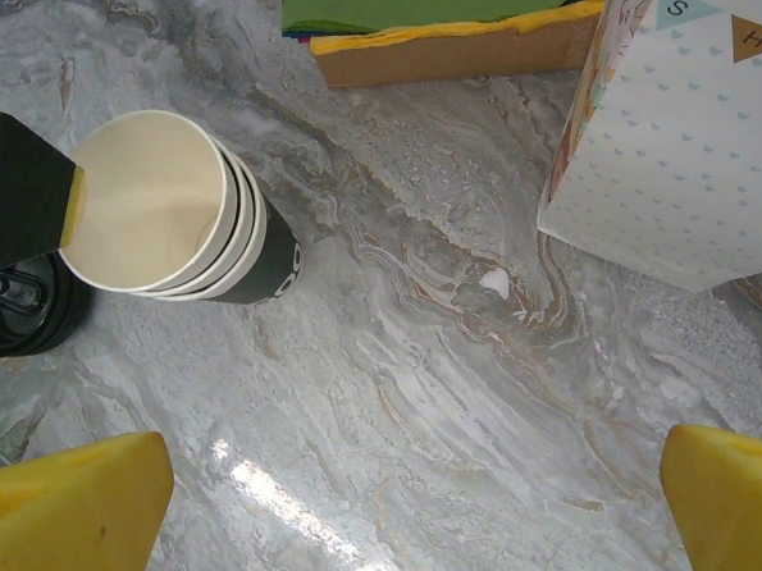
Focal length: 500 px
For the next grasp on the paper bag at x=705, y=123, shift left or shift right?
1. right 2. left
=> 1.
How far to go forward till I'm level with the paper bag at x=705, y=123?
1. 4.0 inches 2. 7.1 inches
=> 1.
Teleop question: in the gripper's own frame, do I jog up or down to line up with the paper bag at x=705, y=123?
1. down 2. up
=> 2.
